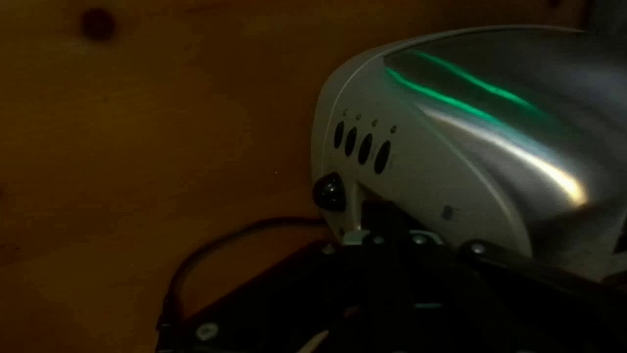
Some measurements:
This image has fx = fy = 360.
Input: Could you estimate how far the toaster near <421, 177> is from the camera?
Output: About 15.7 cm.
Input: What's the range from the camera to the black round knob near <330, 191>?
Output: About 21.2 cm.
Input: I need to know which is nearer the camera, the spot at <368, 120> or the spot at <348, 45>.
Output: The spot at <368, 120>.
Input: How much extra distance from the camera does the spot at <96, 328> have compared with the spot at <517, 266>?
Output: About 16.7 cm.
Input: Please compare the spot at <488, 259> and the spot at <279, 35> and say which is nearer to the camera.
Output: The spot at <488, 259>.
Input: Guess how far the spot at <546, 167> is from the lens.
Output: About 13.5 cm.
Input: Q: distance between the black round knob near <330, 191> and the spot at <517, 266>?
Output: About 11.7 cm.
